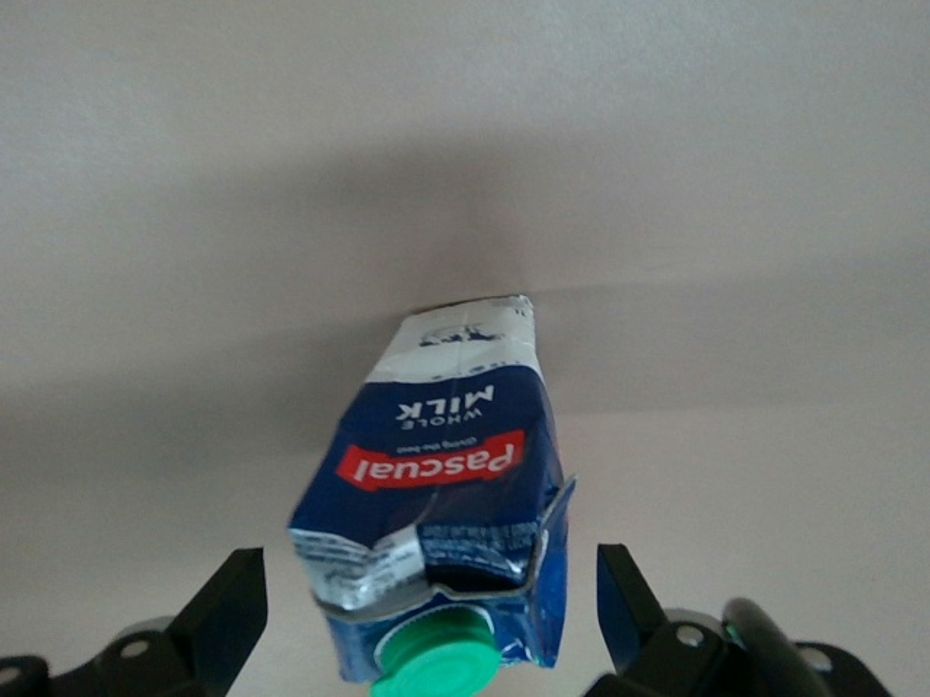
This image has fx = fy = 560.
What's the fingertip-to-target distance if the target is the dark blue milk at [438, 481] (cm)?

~2.5 cm.

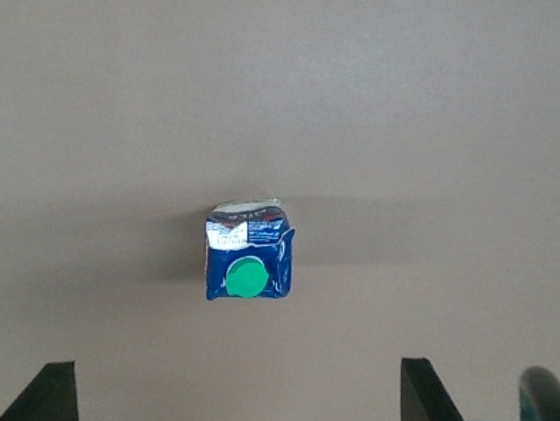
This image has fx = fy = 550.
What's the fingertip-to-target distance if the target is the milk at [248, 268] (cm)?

~27.5 cm.

